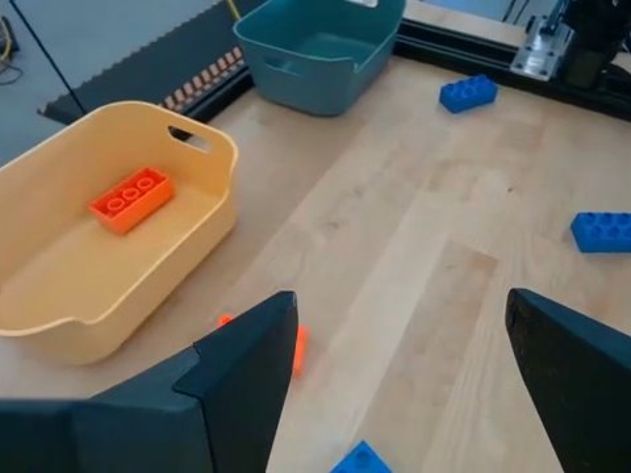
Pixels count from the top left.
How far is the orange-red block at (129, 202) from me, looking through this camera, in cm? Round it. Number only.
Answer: 37
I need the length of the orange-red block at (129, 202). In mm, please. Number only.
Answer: 68
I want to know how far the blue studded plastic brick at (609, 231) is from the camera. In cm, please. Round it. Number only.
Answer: 37
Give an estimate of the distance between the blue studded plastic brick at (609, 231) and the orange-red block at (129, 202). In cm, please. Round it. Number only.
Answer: 42
